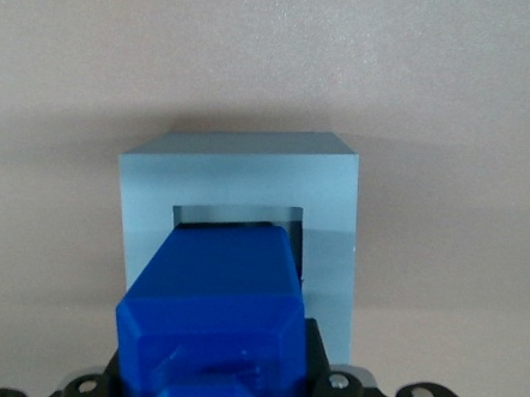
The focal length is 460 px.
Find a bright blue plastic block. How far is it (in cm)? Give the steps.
Location: (211, 319)
Endpoints: (118, 345), (305, 341)
Apparent size = sqrt((305 - 118)**2 + (345 - 341)**2) = 187 px
Actual size ~ 4.8 cm
Depth = focal length * actual size / apparent size = 460 * 4.8 / 187 = 11.8 cm
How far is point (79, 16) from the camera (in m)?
0.24
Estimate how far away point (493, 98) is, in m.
0.24
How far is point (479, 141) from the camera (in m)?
0.25
